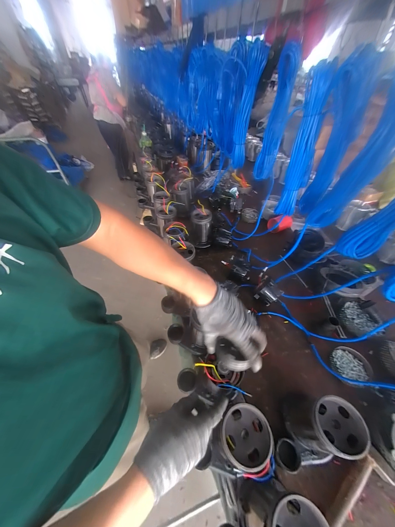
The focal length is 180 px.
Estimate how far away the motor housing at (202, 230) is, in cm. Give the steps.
Edges: (200, 207), (200, 247)
Real size ~ 18.5 cm
Size in the image = 247 - 207 = 40 px
Depth = focal length * real size / size in the image = 180 * 18.5 / 40 = 83.2 cm
